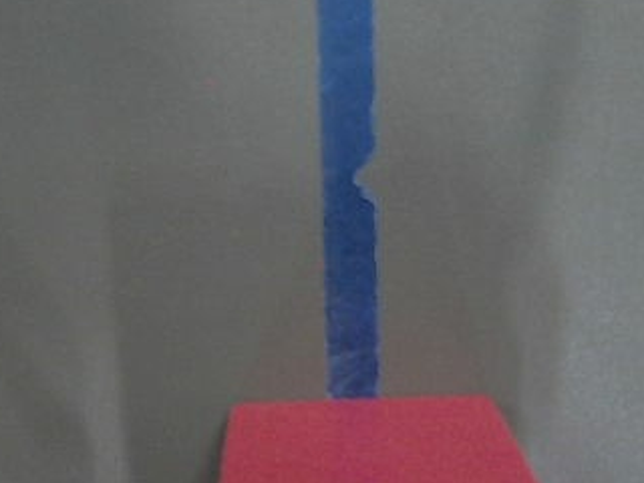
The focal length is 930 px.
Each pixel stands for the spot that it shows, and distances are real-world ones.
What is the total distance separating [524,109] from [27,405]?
0.355 feet

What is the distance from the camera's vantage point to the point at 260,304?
17.7cm

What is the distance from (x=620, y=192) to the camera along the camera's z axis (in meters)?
0.173

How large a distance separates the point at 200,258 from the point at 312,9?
5.0cm

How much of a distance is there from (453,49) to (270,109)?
3.5 centimetres

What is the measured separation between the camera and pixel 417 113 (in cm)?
16.9

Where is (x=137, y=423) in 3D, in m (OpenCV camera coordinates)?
(-0.035, 0.034, 0.182)

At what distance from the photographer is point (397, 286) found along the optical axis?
6.95 inches

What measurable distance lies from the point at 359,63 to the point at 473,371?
2.46 inches

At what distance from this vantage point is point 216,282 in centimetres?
17.5

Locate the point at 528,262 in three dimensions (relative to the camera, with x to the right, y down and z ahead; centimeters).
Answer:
(3.9, 0.4, 17.6)

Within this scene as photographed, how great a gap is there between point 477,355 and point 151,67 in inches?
3.20

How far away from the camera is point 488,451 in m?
0.159

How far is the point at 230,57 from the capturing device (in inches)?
6.52

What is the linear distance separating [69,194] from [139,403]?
42 millimetres

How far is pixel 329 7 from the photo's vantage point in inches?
6.45

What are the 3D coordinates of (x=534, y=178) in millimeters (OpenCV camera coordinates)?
(39, -12, 172)

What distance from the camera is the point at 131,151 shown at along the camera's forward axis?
0.169 meters
